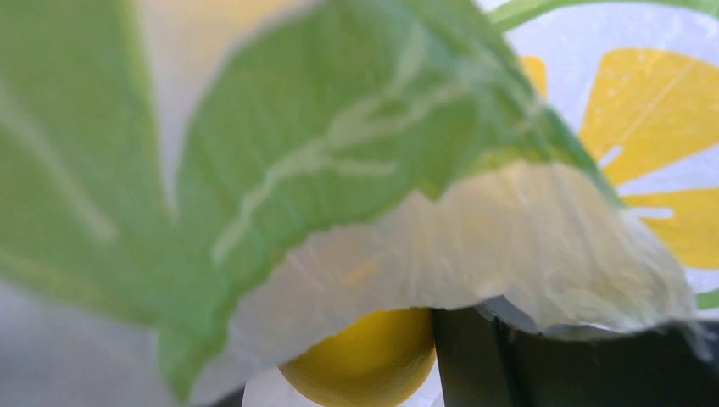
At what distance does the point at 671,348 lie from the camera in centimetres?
3.1

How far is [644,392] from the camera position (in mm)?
29

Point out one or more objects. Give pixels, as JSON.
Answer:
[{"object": "round yellow fake fruit", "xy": [365, 360]}]

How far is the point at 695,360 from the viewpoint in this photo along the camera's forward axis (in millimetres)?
30
